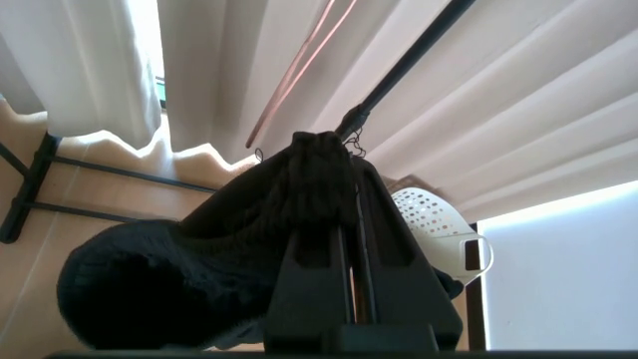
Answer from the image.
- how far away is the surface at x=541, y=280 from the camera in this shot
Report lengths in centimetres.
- Somewhere near 121.0 centimetres.
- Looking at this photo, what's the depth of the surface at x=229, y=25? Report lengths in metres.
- Depth: 0.683 metres.
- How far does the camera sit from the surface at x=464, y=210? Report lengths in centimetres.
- That's 144.1 centimetres.
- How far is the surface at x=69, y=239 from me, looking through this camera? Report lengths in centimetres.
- It's about 102.1 centimetres away.
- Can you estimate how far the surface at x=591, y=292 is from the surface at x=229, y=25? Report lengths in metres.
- Around 1.346 metres.
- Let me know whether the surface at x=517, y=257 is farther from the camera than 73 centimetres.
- Yes.
